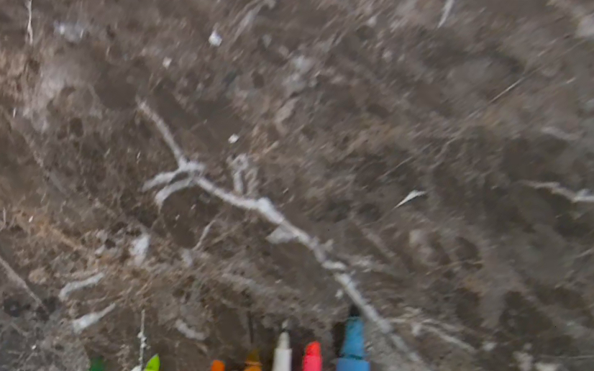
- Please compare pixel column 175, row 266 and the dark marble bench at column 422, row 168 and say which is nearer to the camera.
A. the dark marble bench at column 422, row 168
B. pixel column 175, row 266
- B.
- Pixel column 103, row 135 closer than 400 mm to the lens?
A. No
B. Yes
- B.
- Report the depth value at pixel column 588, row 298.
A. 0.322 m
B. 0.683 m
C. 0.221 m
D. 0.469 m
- A.
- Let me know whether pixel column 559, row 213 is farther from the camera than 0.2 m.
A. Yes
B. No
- A.
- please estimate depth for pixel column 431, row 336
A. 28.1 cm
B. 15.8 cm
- A.
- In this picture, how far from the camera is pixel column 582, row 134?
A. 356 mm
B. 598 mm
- A.
